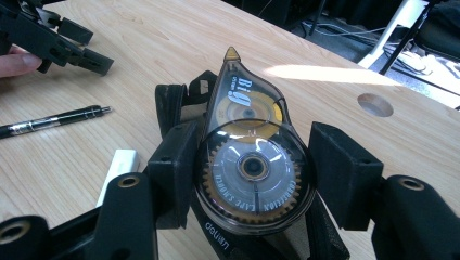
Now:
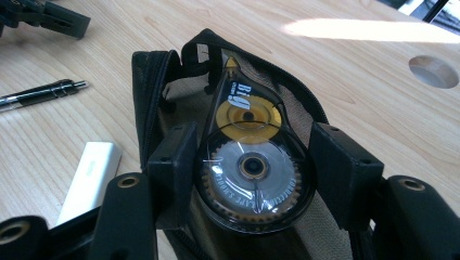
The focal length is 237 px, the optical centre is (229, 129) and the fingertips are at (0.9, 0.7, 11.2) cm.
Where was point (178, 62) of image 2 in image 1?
[186, 93]
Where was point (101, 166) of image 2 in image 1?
[128, 167]
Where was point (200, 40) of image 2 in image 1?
[203, 78]
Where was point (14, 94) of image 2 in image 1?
[55, 116]
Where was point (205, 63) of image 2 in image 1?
[205, 94]
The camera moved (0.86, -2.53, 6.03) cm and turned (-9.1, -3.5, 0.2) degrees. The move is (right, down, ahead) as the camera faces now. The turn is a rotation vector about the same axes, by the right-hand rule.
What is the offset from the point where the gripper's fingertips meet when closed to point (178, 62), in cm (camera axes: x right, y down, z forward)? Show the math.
In image 1: (186, 93)
Lens distortion: small
Corrected for the turn = (186, 93) rotated by (9.1, 3.5, -0.2) degrees = (199, 54)
Disparity in x = 199 - 178 = 21 px
Pixels from centre = 199 - 229 = -30 px
Depth = (focal length * move right - pixels from centre * move ahead) / disparity = (237 * 0.86 - (-30) * 6.03) / 21 = (203.82 - (-180.9)) / 21 = 384.72 / 21 = 18.3 cm
Right of the camera = (x - centre x) * depth / focal length = (178 - 229) * 18.3 / 237 = -3.9 cm
Down from the camera = (y - centre y) * depth / focal length = (62 - 129) * 18.3 / 237 = -5.2 cm
Offset = (right, down, depth) - fingertips = (-3.9, -5.2, 18.3) - (0.9, 0.7, 11.2) = (-4.8, -5.9, 7.1) cm
Between the fingers? no
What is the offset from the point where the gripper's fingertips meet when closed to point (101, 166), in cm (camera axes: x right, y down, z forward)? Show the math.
In image 1: (128, 167)
Lens distortion: small
Corrected for the turn = (128, 167) rotated by (9.1, 3.5, -0.2) degrees = (146, 129)
Disparity in x = 146 - 101 = 45 px
Pixels from centre = 146 - 229 = -83 px
Depth = (focal length * move right - pixels from centre * move ahead) / disparity = (237 * 0.86 - (-83) * 6.03) / 45 = (203.82 - (-500.49)) / 45 = 704.31 / 45 = 15.7 cm
Right of the camera = (x - centre x) * depth / focal length = (101 - 229) * 15.7 / 237 = -8.5 cm
Down from the camera = (y - centre y) * depth / focal length = (166 - 129) * 15.7 / 237 = 2.5 cm
Offset = (right, down, depth) - fingertips = (-8.5, 2.5, 15.7) - (0.9, 0.7, 11.2) = (-9.4, 1.8, 4.5) cm
Between the fingers? no
